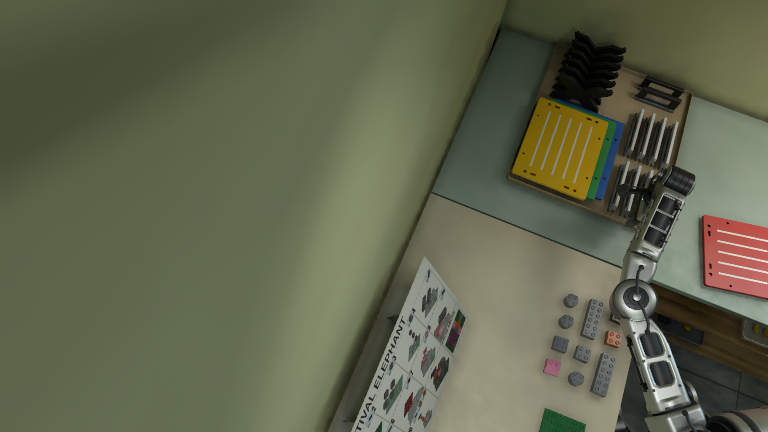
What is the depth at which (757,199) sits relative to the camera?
1.506 meters

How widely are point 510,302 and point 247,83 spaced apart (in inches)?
48.85

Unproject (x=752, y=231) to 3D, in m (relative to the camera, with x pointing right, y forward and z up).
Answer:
(0.972, 1.448, -0.041)

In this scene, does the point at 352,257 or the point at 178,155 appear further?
the point at 352,257

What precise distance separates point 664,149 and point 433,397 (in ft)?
3.123

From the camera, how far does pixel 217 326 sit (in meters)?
0.266

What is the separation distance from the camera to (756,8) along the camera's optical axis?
1.348m

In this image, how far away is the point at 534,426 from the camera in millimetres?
1240

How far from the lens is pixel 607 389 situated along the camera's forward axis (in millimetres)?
1262

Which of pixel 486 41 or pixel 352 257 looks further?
pixel 486 41

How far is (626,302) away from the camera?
111.7cm

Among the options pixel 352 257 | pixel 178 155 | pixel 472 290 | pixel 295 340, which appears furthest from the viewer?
pixel 472 290

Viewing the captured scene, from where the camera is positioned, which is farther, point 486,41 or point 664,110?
point 664,110

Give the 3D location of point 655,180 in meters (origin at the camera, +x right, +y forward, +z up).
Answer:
(0.624, 1.262, 0.082)

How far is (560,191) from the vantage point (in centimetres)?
142.7

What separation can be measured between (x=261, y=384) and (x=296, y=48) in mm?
279

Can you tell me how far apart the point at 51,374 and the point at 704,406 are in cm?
237.7

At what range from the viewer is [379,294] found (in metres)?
1.280

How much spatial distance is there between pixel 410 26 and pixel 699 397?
7.084 feet

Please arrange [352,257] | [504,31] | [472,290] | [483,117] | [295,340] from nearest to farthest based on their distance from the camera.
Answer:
1. [295,340]
2. [352,257]
3. [472,290]
4. [483,117]
5. [504,31]

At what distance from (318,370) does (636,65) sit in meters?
1.404

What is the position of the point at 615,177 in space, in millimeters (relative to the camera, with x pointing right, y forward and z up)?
(635, 1506, 106)

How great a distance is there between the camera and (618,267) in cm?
141.4
